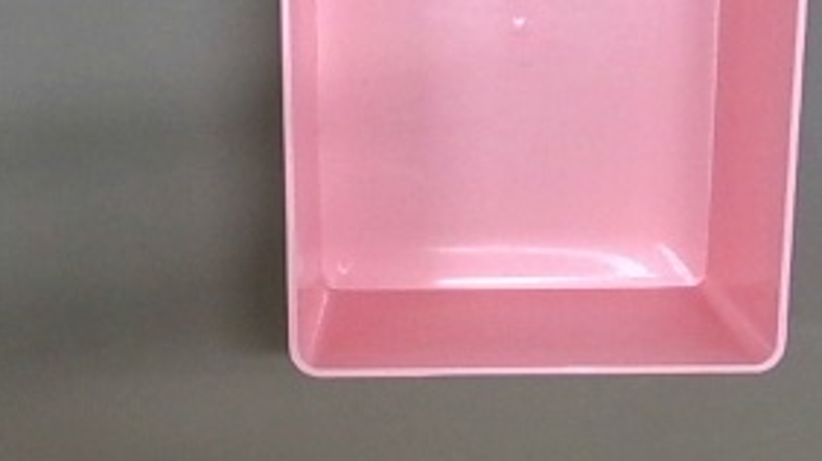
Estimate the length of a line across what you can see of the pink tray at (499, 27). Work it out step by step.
Actual size ≈ 25.1 cm
Endpoints: (283, 30), (802, 24)
Apparent size = √((802 − 283)² + (30 − 24)²) = 519 px
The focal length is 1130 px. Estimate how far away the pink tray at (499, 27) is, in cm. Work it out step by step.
Depth = focal length × actual size / apparent size = 1130 × 25.1 / 519 = 54.6 cm
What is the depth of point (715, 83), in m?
0.619
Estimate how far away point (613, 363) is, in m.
0.556
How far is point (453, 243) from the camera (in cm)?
64.4
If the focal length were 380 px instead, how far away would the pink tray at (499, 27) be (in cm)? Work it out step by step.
Depth = focal length × actual size / apparent size = 380 × 25.1 / 519 = 18.4 cm
